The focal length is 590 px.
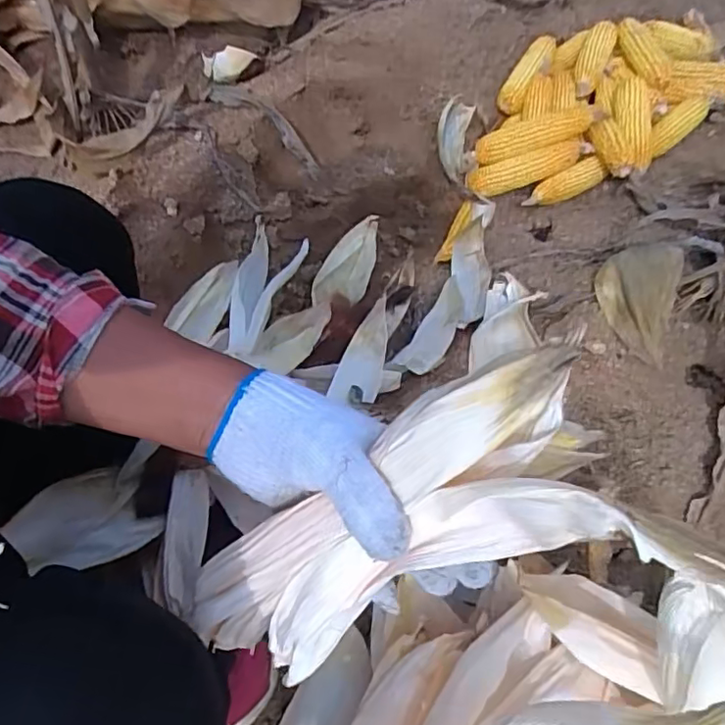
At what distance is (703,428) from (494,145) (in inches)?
22.51

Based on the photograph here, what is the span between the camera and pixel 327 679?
21.52 inches

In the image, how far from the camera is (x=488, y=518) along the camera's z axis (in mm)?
275

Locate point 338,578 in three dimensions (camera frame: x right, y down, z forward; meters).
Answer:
(-0.012, 0.110, 0.294)

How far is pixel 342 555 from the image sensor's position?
0.294m

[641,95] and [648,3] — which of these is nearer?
[641,95]

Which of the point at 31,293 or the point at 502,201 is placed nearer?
the point at 31,293

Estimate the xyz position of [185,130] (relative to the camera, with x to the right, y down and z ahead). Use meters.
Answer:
(-0.274, -0.357, 0.930)

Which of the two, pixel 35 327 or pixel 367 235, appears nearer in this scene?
pixel 35 327

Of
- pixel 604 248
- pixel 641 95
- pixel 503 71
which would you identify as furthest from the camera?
pixel 503 71

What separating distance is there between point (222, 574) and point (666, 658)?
0.283 metres

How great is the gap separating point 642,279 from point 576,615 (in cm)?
44.3

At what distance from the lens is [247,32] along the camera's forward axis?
1.152 metres

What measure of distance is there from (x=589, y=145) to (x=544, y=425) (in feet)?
2.889

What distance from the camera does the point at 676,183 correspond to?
3.080 ft

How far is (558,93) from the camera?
1062mm

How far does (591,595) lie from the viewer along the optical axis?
49.4 centimetres

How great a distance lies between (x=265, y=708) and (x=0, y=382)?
405mm

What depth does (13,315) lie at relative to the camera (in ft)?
0.998

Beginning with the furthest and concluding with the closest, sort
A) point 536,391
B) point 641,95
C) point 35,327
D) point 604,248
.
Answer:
point 641,95 > point 604,248 > point 35,327 > point 536,391

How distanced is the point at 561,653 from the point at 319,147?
781 millimetres

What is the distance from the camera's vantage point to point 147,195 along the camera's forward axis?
86.5 cm

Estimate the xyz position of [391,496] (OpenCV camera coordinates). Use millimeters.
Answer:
(14, 64, 281)
